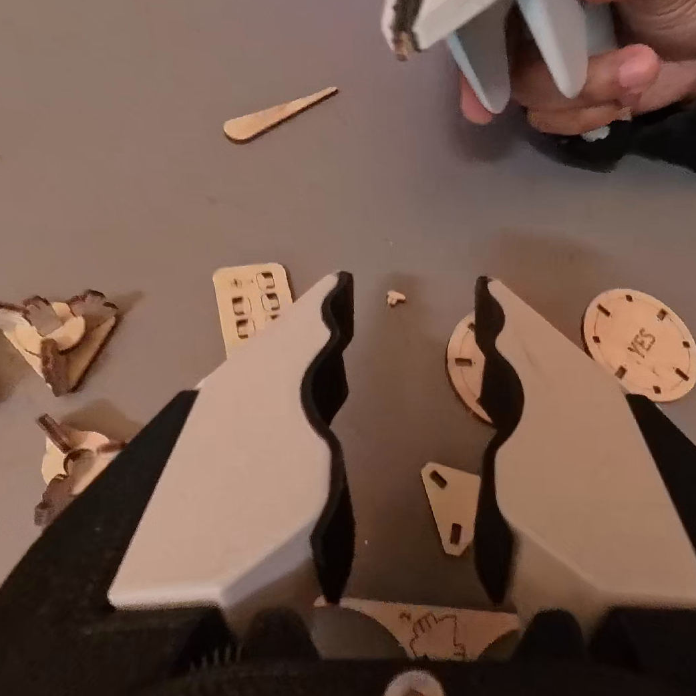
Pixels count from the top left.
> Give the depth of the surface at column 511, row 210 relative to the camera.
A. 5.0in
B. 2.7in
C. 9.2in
C.
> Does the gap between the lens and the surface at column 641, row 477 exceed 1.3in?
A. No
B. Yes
B.
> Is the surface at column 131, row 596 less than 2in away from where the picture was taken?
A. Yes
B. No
B.
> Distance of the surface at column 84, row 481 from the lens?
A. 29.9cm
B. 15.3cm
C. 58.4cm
B.
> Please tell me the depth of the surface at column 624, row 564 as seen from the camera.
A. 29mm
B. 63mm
B.
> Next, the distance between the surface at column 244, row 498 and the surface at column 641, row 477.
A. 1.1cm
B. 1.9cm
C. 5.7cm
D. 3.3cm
C.
